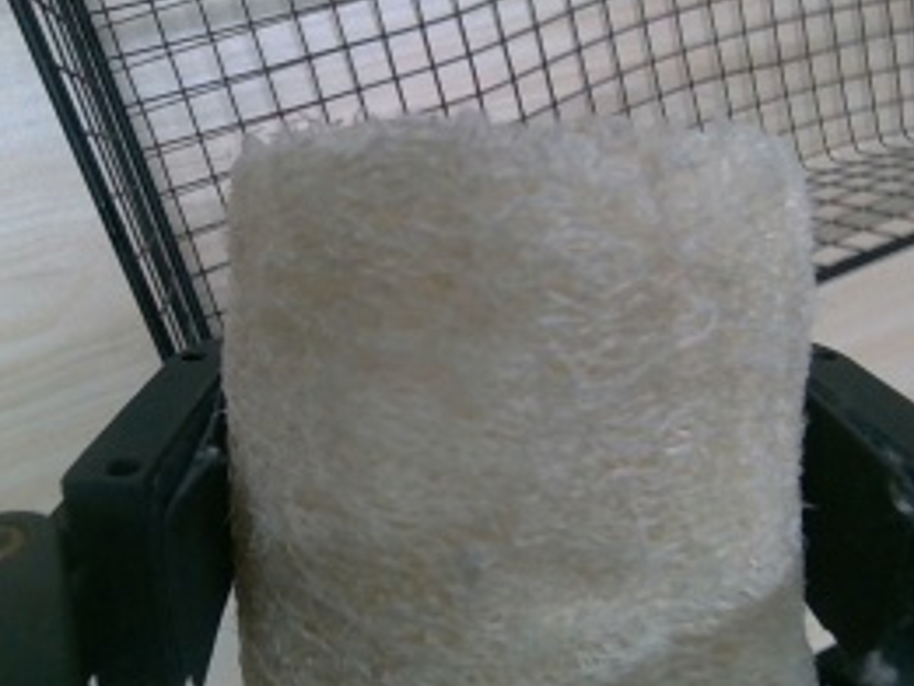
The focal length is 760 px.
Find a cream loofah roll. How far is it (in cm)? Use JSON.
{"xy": [520, 442], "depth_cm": 6.4}
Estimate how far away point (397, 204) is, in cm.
6.2
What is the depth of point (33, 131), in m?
0.21
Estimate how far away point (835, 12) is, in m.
0.28
